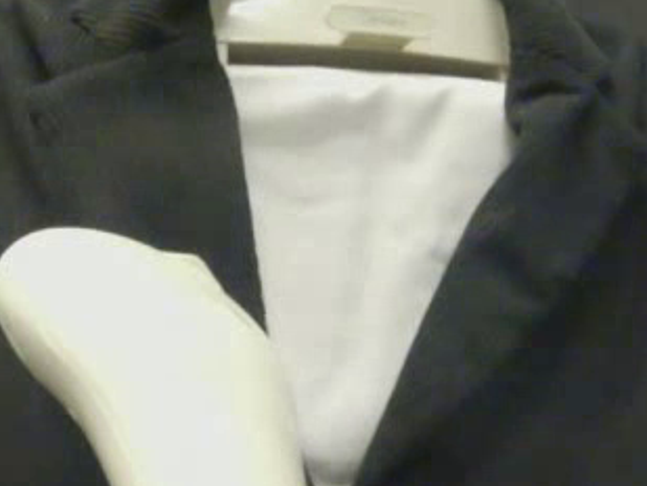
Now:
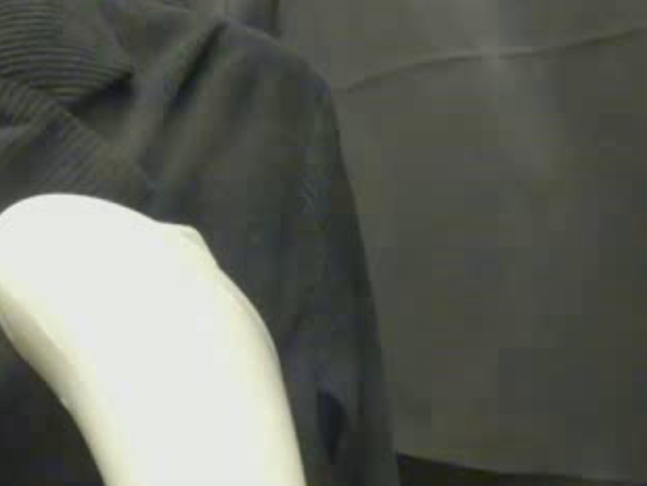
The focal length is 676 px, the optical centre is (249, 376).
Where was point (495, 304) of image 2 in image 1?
out of view
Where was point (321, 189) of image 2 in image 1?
out of view
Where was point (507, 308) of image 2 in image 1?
out of view
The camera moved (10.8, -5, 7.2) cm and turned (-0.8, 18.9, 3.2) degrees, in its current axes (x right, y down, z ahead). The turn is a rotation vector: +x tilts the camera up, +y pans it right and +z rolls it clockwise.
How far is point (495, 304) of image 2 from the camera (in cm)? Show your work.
In image 1: out of view, so can't triangulate
Depth: about 49.9 cm
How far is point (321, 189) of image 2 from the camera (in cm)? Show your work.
In image 1: out of view, so can't triangulate
Depth: about 23.3 cm
